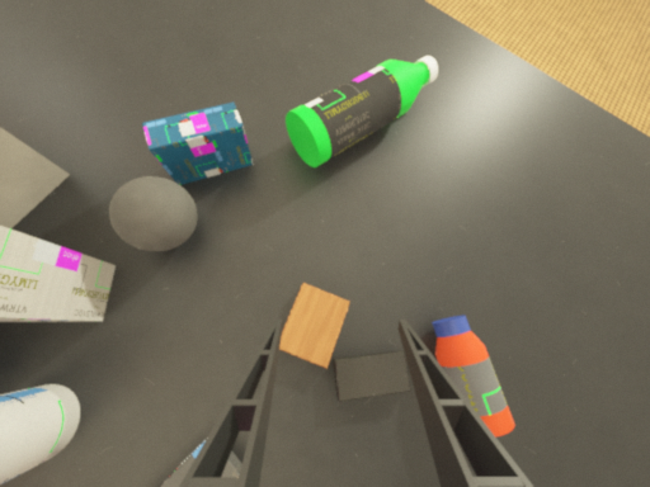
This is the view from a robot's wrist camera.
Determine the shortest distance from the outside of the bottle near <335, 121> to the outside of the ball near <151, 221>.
0.13 m

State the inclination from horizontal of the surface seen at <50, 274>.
90°

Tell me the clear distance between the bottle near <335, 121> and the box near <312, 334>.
0.13 m

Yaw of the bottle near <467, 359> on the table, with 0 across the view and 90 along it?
76°

